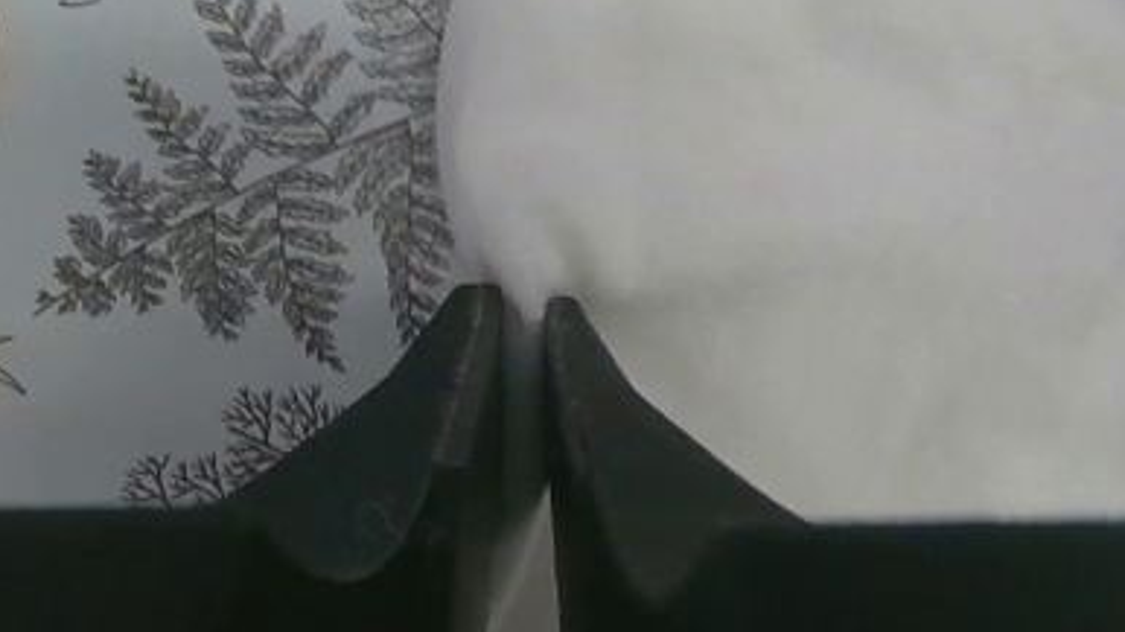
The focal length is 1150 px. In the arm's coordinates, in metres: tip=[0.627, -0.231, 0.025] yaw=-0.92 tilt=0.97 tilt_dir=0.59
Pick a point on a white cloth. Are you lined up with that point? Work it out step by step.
White cloth: pixel (960, 214)
Where the gripper would land if it went straight down: (514, 320)
Offset right in the picture ≈ 0.060 m
Offset up in the picture ≈ 0.014 m
Picture right, in the arm's axes = (cos(yaw), sin(yaw)) = (cos(-0.92), sin(-0.92)) = (0.606, -0.796)
Picture up, in the arm's axes = (-sin(yaw), cos(yaw)) = (0.796, 0.606)
Move = offset right × picture right + offset up × picture up = 0.060 × (0.606, -0.796) + 0.014 × (0.796, 0.606) = (0.048, -0.039) m
Target = tip + move = (0.627, -0.231) + (0.048, -0.039) = (0.675, -0.270) m
Distance to move = √(0.048² + (-0.039)²) = 0.062 m
Lined up (within 0.02 m)? 0.062 ≥ 0.02, so no
